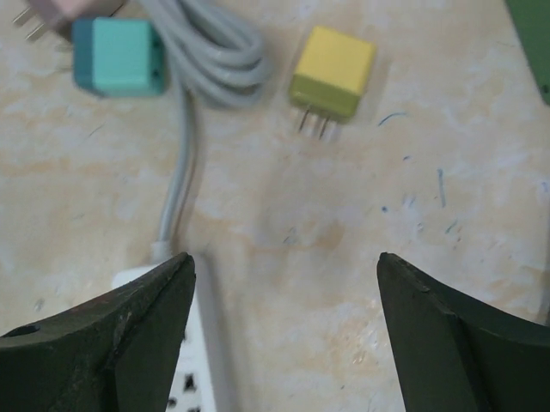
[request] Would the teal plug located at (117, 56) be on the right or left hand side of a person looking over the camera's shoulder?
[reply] left
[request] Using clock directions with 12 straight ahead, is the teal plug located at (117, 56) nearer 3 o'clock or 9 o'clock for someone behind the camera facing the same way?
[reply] 9 o'clock
